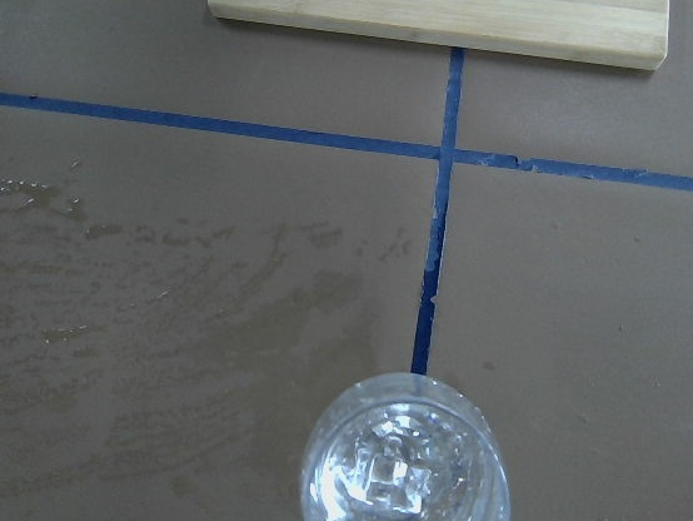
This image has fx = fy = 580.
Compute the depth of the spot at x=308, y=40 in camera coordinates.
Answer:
About 42.7 cm.
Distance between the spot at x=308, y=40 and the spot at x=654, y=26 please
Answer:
About 24.7 cm.
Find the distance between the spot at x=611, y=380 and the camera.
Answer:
About 36.7 cm.
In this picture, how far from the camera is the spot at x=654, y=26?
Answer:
About 39.3 cm.
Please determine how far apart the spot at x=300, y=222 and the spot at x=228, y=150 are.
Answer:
About 7.6 cm.
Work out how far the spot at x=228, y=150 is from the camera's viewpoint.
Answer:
About 41.4 cm.
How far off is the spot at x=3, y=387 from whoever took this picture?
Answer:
About 39.2 cm.
